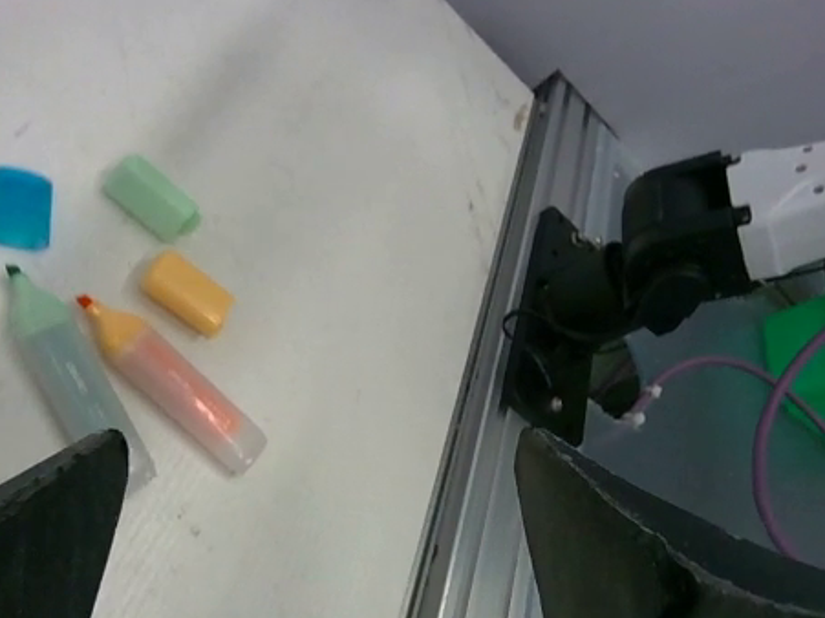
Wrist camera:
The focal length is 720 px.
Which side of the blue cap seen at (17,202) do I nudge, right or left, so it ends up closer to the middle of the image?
left

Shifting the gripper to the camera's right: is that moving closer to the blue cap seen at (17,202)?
no

